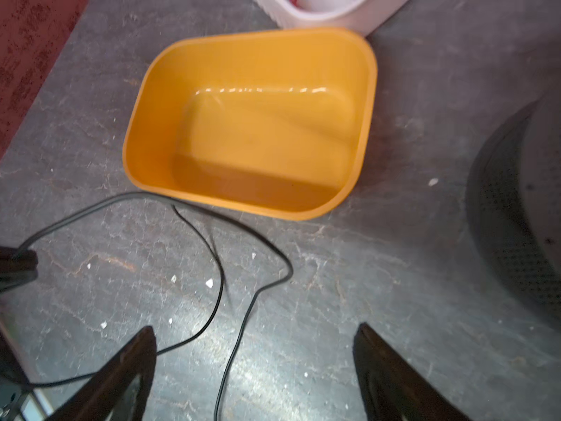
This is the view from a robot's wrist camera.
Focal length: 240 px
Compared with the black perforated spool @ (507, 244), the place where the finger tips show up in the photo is lower.
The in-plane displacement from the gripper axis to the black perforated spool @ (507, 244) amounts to 207 mm right and 24 mm down.
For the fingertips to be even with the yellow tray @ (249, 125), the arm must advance 236 mm.
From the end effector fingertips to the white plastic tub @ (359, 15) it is 266 mm.
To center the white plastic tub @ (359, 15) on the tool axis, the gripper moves 103 mm right and 135 mm up.
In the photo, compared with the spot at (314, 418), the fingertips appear higher.
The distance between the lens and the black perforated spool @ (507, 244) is 189 mm.
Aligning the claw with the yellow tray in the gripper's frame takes 1 mm right and 39 mm up.
